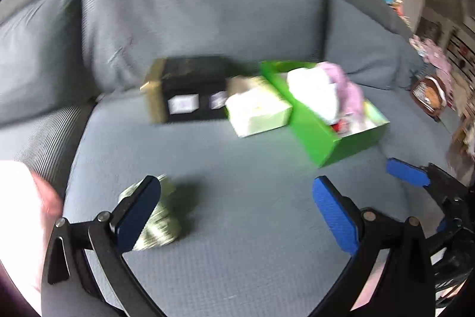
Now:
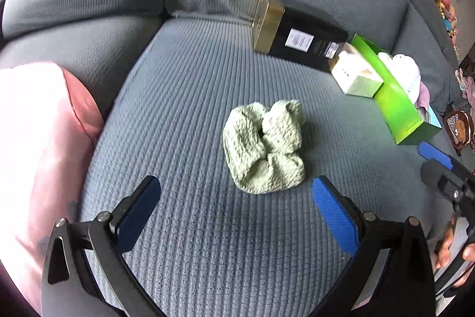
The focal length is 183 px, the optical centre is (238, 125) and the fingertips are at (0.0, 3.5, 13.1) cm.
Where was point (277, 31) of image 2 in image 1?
[164, 101]
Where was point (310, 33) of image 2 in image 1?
[193, 93]
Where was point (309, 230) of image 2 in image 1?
[188, 274]
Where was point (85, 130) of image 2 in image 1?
[51, 213]
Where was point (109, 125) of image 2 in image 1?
[65, 208]
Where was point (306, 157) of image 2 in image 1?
[185, 217]
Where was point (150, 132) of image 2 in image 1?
[86, 213]
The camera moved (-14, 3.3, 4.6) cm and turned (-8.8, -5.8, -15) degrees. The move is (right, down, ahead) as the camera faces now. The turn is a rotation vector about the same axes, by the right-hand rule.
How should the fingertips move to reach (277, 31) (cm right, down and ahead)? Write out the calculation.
Match in image 1: (164, 101)
Lens distortion: too large to triangulate
Estimated depth: about 25.2 cm
Right of the camera: about 6.0 cm
Down from the camera: about -14.5 cm
Offset = (right, down, depth) - fingertips = (6.0, -14.5, 25.2) - (0.0, 3.5, 13.1) = (6.0, -18.0, 12.1) cm
Between the fingers? no
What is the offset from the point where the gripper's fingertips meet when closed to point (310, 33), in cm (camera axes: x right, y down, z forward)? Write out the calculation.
Match in image 1: (193, 93)
Lens distortion: too large to triangulate
Estimated depth: about 24.7 cm
Right of the camera: about 11.4 cm
Down from the camera: about -14.6 cm
Offset = (right, down, depth) - fingertips = (11.4, -14.6, 24.7) - (0.0, 3.5, 13.1) = (11.4, -18.1, 11.6) cm
Between the fingers? no
